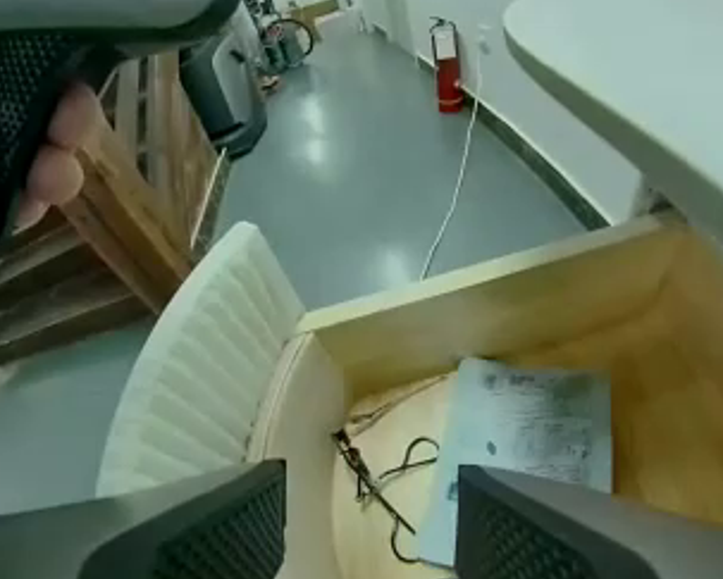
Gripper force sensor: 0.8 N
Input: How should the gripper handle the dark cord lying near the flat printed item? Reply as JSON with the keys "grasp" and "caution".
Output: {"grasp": "pinch the cord gently and lift it slowly", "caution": "avoid snagging it on nearby items or pulling it tight"}
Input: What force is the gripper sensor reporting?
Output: 0.8 N
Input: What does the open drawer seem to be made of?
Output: Light-coloured wood
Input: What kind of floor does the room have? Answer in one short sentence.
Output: The room has a smooth, shiny grey floor.
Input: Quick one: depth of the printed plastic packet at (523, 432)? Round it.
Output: approximately 0.2 metres
